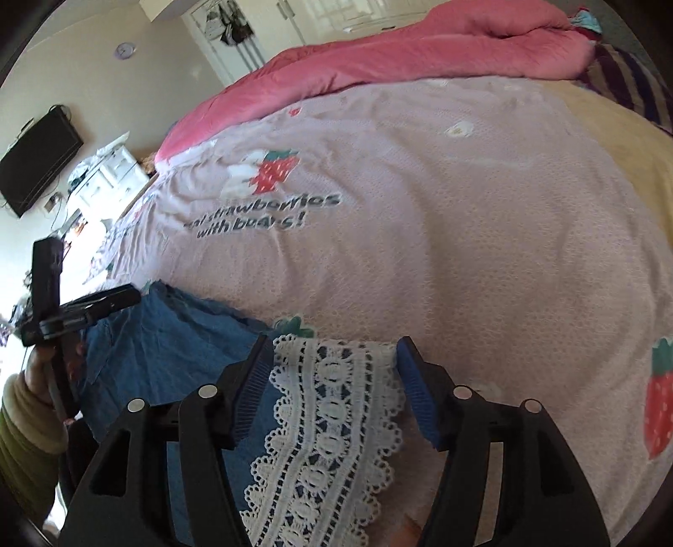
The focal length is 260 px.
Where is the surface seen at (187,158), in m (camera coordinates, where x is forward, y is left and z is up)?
(0.656, 0.459, 0.374)

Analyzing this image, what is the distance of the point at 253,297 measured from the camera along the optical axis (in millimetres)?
208

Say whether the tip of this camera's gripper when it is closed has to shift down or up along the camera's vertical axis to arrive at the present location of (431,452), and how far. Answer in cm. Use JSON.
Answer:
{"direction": "down", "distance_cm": 4.6}

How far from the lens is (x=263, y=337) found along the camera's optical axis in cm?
11.0

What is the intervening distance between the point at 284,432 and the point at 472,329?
113 millimetres

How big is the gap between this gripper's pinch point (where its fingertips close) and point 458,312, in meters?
0.07

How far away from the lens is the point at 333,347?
117 mm

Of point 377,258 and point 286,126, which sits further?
point 286,126

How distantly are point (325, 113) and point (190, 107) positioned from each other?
9.094 feet

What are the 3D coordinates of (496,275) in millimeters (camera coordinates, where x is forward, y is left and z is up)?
(134, -99, 1)

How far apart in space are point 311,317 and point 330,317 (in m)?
0.01

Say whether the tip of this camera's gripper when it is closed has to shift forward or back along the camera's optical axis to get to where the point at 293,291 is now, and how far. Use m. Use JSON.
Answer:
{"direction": "forward", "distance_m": 0.065}

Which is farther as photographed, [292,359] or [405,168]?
[405,168]

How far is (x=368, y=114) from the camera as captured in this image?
33.5 centimetres

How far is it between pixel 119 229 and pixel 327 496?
94.9cm

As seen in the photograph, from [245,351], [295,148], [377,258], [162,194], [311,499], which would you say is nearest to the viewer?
[311,499]

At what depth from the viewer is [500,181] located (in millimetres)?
169

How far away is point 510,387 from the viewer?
0.10 m

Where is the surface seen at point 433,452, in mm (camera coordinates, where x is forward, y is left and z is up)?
(94, -47, -82)

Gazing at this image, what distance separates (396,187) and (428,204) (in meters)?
0.04

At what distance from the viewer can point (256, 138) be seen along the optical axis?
18.32 inches

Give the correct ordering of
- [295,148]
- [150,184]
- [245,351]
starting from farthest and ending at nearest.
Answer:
1. [150,184]
2. [295,148]
3. [245,351]

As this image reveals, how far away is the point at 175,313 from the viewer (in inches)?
8.00

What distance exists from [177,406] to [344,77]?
24.78 inches

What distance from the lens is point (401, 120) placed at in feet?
0.96

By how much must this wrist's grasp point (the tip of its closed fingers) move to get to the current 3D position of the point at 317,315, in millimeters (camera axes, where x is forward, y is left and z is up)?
(43, 12, 11)
